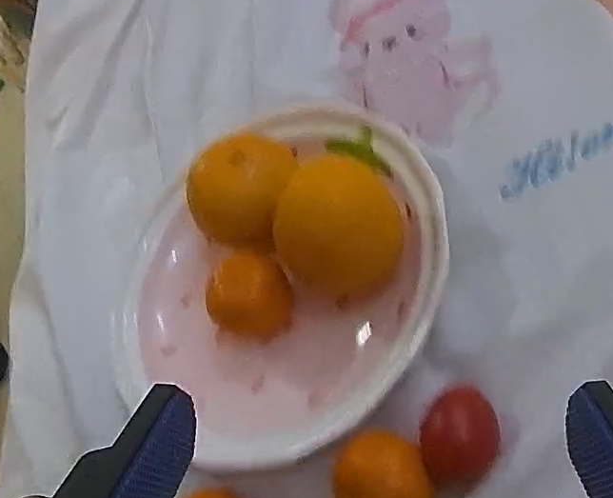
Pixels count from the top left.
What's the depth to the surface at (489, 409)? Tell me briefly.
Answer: Close to 0.207m.
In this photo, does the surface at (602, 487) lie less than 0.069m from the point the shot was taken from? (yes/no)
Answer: No.
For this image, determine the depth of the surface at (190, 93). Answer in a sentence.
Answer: It's 0.408m away.
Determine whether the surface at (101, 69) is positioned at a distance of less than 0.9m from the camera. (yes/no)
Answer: Yes.
